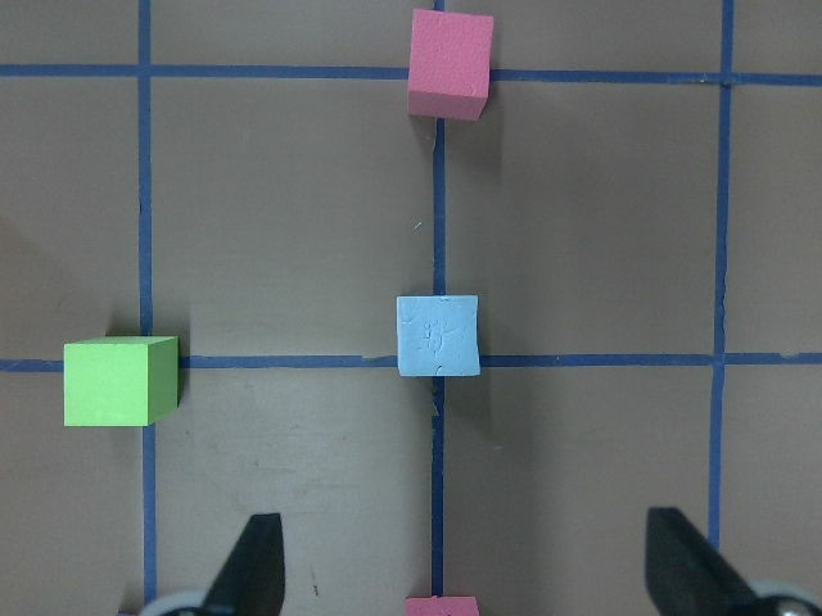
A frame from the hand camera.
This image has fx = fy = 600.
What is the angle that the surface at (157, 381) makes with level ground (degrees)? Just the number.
90
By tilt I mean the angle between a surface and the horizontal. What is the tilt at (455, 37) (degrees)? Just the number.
1
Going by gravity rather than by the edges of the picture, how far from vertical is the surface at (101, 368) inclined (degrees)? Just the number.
87
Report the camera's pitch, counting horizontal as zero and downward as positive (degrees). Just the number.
87
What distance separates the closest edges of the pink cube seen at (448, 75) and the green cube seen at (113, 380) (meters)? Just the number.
0.259
